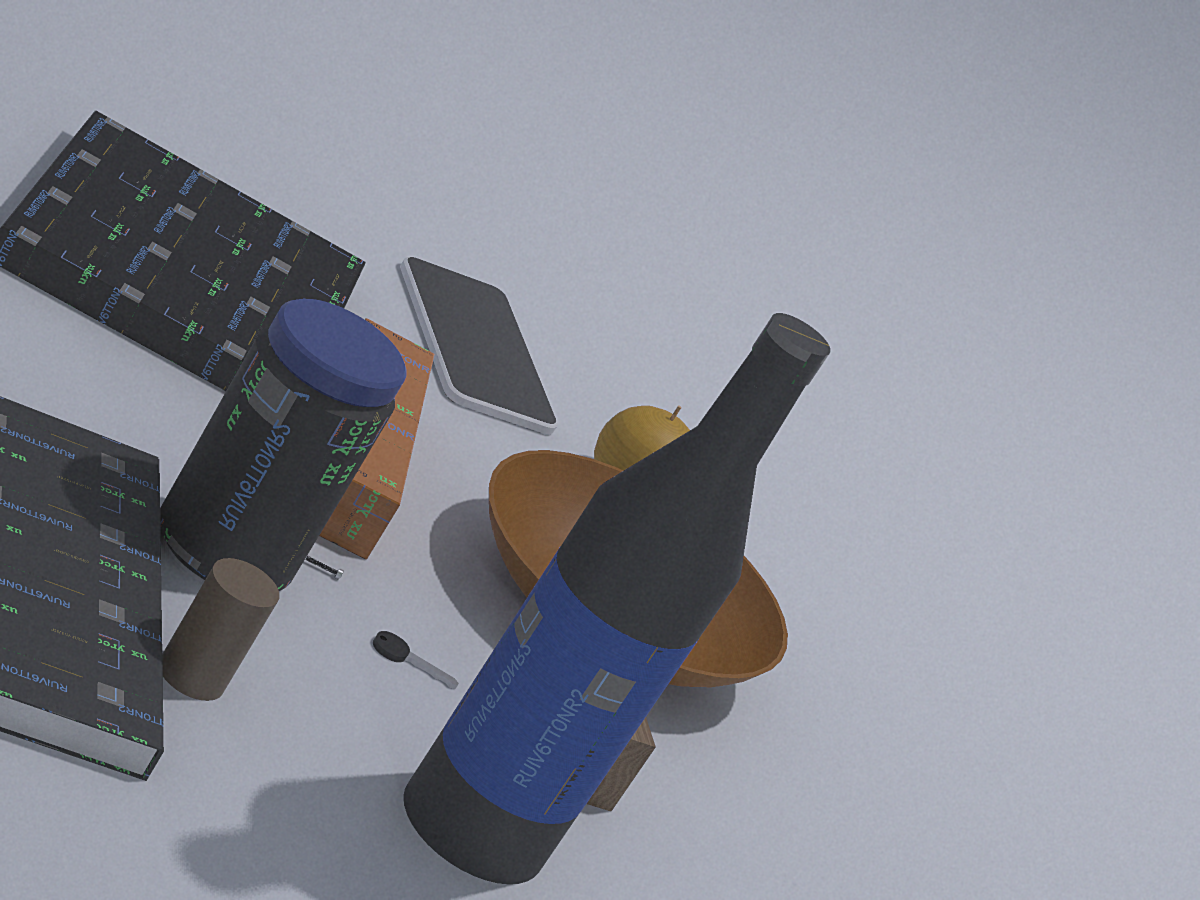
Prompt: Which would the camera see as farther away: the key at (402, 653) or the phone at (477, 346)? Answer in a sentence.
Response: Checking the key at (402, 653) against the phone at (477, 346), the farther from the camera turns out to be the phone.

Prompt: Find the depth of the cylinder at (219, 629). Answer in a sentence.
Response: The distance from the camera to the cylinder at (219, 629) comes out to 1.34 m.

Prompt: Estimate the camera's range to the spot at (1161, 114). Answer in a sentence.
Response: The camera sees the spot at (1161, 114) at a depth of 3.23 m.

Prompt: Camera distance of the box at (166, 250)? Answer in a sentence.
Response: In this image, the depth of the box at (166, 250) is roughly 1.66 m.

Prompt: Is the spot at (1143, 337) more distant from the camera than 5 m? Return a boolean.
Response: False

